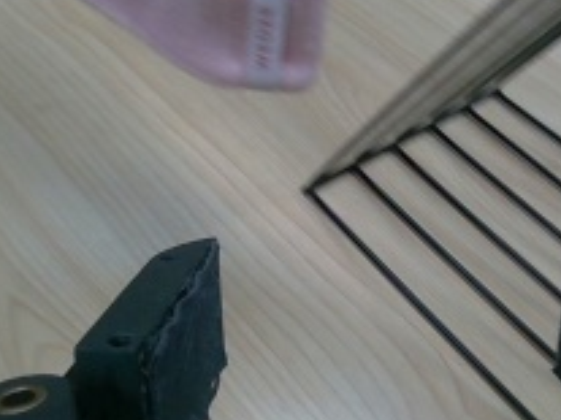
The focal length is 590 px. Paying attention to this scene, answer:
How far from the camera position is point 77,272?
292 millimetres

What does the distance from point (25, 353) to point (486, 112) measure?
0.966 ft

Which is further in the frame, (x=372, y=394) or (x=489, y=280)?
(x=489, y=280)

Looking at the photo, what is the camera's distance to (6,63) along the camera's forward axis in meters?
0.39

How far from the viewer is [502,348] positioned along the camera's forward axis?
266mm

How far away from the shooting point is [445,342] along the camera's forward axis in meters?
0.27

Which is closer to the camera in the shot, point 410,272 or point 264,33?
point 264,33

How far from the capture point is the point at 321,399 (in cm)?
25.1

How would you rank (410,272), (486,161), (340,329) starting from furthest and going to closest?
1. (486,161)
2. (410,272)
3. (340,329)

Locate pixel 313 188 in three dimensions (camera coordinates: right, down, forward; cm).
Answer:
(1.9, -1.2, 32.7)

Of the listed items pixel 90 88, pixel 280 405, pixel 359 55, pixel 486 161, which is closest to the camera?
pixel 280 405

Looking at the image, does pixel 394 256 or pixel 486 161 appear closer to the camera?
pixel 394 256

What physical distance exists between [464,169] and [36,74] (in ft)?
0.88

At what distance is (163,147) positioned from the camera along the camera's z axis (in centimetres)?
34.7

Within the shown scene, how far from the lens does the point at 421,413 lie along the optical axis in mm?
247

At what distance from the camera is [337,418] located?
245 mm

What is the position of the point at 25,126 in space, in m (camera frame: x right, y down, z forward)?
(-0.144, -0.047, 0.356)

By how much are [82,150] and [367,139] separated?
0.16 meters

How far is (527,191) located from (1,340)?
0.28 m

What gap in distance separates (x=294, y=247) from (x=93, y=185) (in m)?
0.11

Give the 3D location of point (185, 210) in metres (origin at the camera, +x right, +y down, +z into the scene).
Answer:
(-0.049, 0.000, 0.318)

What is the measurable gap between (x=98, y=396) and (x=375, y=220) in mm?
256

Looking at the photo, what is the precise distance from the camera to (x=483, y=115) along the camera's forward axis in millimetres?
371
